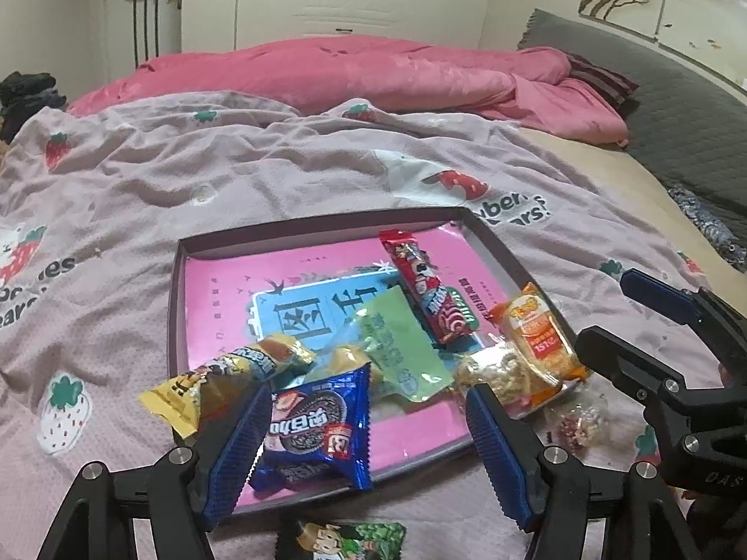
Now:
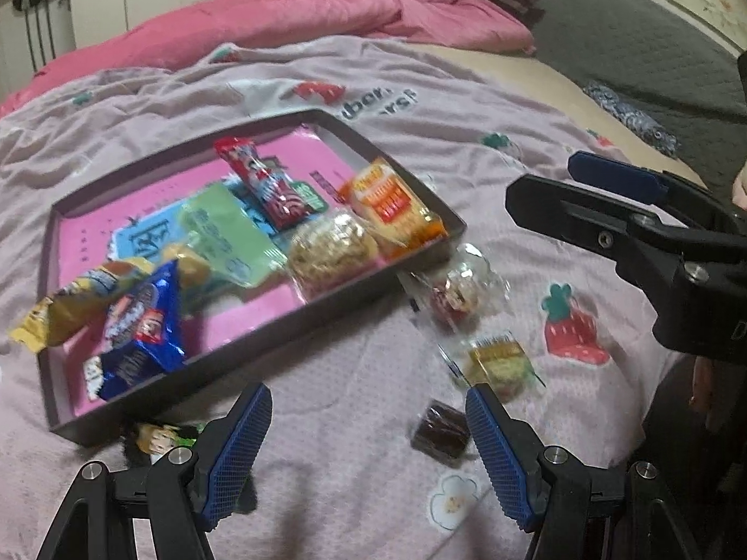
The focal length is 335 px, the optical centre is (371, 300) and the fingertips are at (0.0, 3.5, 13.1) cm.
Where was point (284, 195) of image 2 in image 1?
[450, 310]
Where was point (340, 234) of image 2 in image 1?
[506, 368]
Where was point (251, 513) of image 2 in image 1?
out of view
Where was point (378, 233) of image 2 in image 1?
[531, 368]
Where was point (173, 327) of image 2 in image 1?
[359, 443]
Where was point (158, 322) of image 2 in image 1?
[348, 437]
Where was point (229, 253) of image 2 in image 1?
[401, 364]
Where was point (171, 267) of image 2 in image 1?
[356, 377]
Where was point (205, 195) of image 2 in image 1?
[381, 298]
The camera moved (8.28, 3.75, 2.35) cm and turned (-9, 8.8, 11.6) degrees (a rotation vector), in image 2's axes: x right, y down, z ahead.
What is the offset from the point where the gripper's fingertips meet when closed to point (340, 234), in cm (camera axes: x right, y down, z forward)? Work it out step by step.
In image 1: (506, 368)
Lens distortion: too large to triangulate
Depth ≈ 20.6 cm
Right of the camera = (x - centre x) · depth / focal length = (340 - 371) · 20.6 / 335 = -1.9 cm
Down from the camera = (y - centre y) · depth / focal length = (234 - 300) · 20.6 / 335 = -4.1 cm
From the fingertips = (right, down, depth) - fingertips = (-1.9, -4.1, 20.6) - (0.0, 3.5, 13.1) = (-1.9, -7.6, 7.5) cm
Would the fingertips close on that exact spot? no
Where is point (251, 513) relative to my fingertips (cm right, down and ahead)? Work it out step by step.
In image 1: out of view, so can't triangulate
Depth ≈ 13.7 cm
Right of the camera ≈ -6.1 cm
Down from the camera ≈ 10.9 cm
From the fingertips = (right, down, depth) - fingertips = (-6.1, 10.9, 13.7) - (0.0, 3.5, 13.1) = (-6.1, 7.4, 0.6) cm
Would the fingertips close on that exact spot? no
